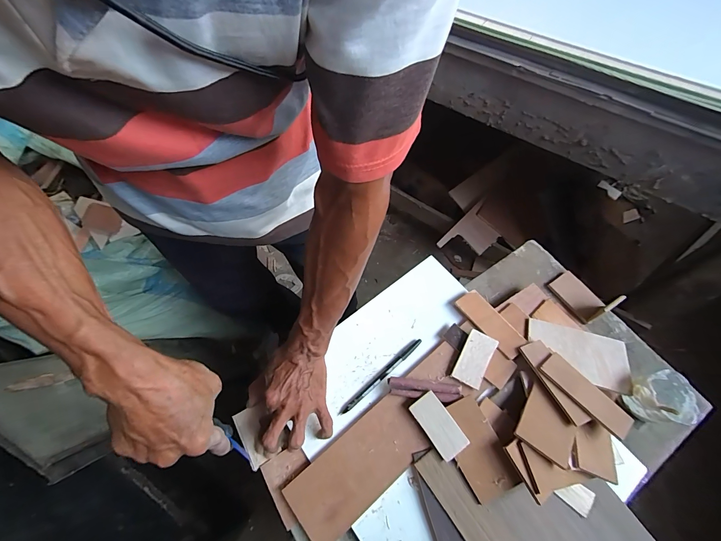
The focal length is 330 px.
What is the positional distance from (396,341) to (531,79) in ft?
1.88

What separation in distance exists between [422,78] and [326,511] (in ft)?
1.51

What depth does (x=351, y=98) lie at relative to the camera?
8.18 inches

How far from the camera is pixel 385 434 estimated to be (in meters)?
0.43

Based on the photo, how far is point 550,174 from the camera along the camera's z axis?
107.5 centimetres

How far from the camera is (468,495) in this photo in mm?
396

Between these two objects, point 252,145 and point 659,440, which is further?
point 659,440

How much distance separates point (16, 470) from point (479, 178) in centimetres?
125.6

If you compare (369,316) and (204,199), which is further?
(369,316)

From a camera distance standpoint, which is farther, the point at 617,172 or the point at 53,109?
the point at 617,172

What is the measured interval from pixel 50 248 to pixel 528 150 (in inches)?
45.74

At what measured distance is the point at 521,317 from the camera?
1.665 feet

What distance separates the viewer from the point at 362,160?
0.25 meters

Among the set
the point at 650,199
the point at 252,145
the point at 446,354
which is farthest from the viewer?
the point at 650,199

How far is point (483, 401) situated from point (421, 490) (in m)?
0.14

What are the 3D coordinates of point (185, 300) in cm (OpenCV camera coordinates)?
(-48.6, 8.4, 91.0)

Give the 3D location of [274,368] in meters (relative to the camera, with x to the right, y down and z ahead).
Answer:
(-0.114, 0.129, 0.430)

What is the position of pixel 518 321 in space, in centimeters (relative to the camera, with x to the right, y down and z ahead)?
(24.4, 7.8, 50.2)

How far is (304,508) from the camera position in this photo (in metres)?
0.39

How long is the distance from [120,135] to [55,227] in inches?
3.86

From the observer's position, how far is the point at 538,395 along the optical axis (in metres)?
0.43

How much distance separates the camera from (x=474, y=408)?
16.79 inches

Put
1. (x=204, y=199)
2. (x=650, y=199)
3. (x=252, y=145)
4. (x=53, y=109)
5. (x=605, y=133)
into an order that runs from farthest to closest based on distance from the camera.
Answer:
(x=650, y=199) → (x=605, y=133) → (x=204, y=199) → (x=252, y=145) → (x=53, y=109)
